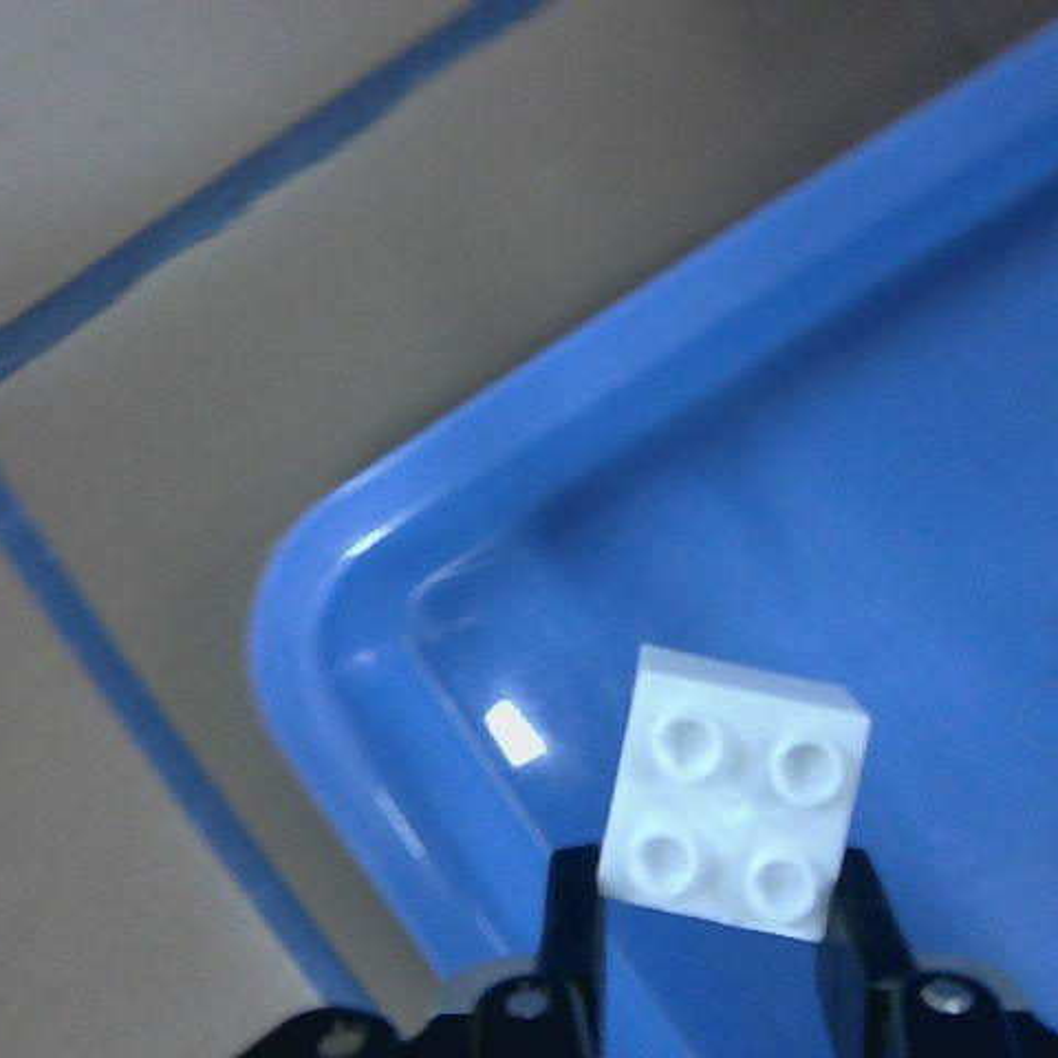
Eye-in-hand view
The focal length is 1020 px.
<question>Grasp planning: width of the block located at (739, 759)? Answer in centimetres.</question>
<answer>3.3 centimetres</answer>
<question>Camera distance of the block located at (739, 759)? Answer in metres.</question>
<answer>0.139 metres</answer>
